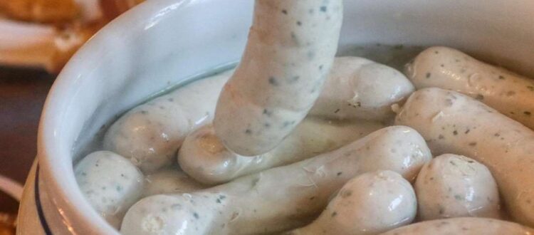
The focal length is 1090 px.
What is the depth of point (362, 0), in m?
0.616
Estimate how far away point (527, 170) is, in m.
0.529
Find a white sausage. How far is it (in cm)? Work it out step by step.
Pixel: (289, 150)
Edges: (181, 164), (383, 126)
Apparent size = sqrt((383 - 181)^2 + (164 - 126)^2) = 206 px
True size ≈ 10.5 cm
Depth = focal length * true size / apparent size = 1090 * 10.5 / 206 = 55.6 cm
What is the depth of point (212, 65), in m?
0.614
